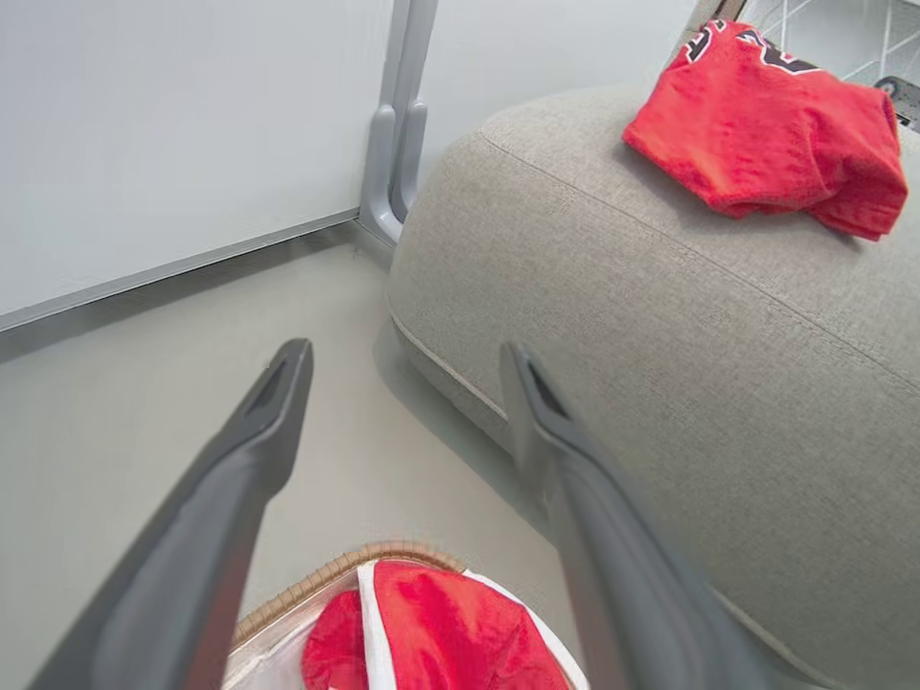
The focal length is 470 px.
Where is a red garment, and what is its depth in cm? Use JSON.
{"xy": [767, 144], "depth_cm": 29.5}
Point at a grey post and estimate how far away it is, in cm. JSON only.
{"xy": [396, 126], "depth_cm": 68.1}
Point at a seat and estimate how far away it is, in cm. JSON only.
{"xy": [640, 315], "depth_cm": 32.6}
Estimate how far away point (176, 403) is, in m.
0.52
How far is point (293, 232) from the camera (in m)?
0.67
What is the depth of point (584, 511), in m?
0.07
